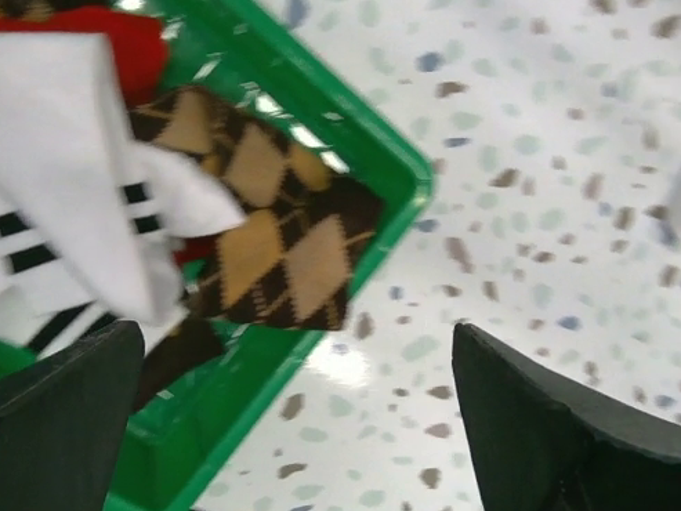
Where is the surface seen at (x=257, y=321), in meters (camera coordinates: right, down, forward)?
(-0.040, 0.031, 0.258)

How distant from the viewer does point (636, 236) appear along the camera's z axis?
0.416 meters

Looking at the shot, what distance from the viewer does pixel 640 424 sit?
8.2cm

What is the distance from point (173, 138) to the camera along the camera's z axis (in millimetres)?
252

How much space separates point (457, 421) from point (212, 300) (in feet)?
0.771

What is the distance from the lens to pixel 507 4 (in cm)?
34.2

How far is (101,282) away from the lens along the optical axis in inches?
8.41

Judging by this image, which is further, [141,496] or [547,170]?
[547,170]

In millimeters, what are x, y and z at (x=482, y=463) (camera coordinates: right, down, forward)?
(32, 47, 122)

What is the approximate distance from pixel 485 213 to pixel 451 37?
0.117m

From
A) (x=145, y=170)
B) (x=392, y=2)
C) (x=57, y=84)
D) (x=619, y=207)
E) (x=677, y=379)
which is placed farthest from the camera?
(x=677, y=379)

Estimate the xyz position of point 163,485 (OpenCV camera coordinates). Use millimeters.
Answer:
(-98, 127, 296)

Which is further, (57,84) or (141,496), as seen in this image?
(141,496)

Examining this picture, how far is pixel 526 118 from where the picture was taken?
365mm

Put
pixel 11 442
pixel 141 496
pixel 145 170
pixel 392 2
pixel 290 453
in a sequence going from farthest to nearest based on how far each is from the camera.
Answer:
pixel 290 453 > pixel 392 2 > pixel 141 496 > pixel 145 170 > pixel 11 442

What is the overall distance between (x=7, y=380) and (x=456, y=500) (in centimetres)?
39.3

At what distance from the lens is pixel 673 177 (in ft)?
1.358

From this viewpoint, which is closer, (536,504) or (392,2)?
(536,504)

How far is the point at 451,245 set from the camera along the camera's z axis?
0.369 m

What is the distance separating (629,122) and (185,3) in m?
0.314

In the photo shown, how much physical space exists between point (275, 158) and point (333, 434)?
19.8 centimetres

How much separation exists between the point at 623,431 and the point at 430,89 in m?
0.293

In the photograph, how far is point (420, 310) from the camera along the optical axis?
373mm
